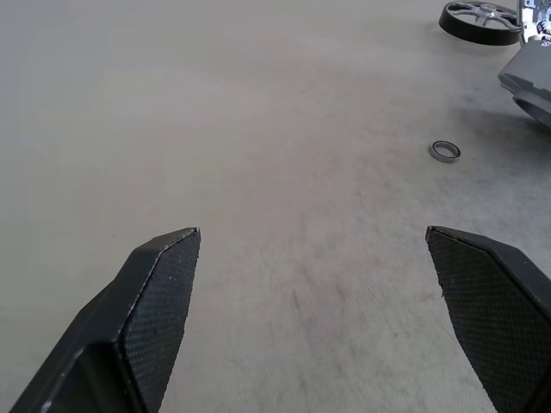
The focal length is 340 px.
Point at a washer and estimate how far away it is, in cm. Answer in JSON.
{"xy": [444, 150], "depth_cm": 22.0}
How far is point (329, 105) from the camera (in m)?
0.246
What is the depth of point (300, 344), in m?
0.137
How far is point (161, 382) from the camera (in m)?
0.071
